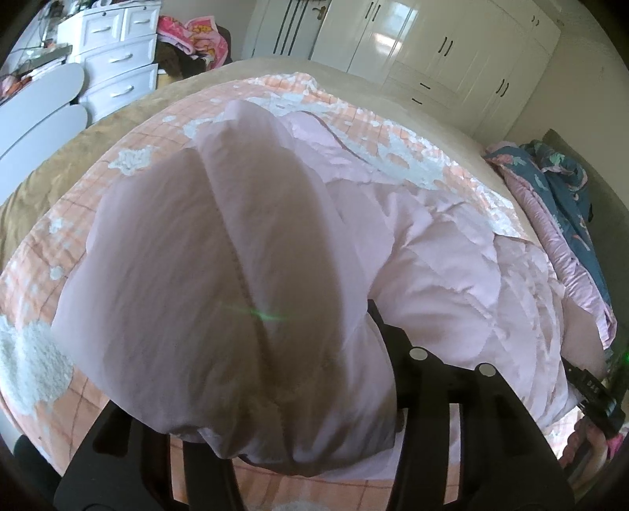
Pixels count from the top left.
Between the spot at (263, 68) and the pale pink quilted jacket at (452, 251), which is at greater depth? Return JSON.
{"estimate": "spot at (263, 68)"}
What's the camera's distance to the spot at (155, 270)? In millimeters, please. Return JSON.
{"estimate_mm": 66}
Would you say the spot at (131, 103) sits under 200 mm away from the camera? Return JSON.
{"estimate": false}
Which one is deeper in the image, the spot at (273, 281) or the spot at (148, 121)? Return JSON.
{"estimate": "spot at (148, 121)"}
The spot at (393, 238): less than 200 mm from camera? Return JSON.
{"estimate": true}
